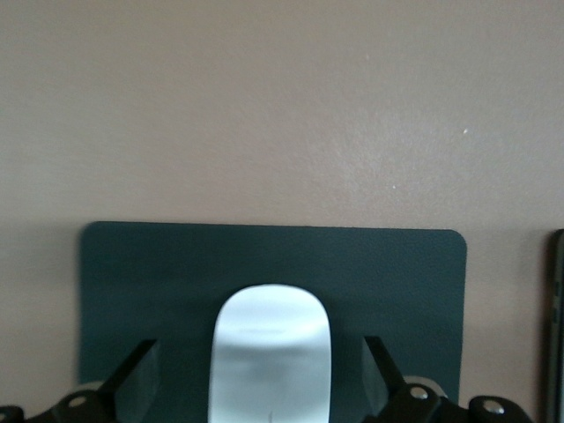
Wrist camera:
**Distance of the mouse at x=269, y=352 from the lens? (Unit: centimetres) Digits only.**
16.9

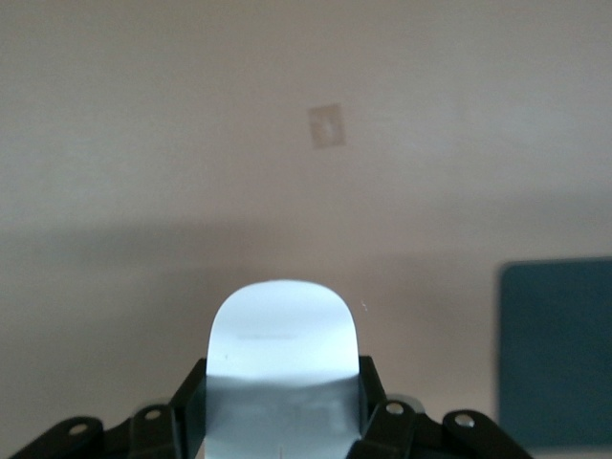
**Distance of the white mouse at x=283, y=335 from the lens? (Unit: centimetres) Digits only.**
14.1

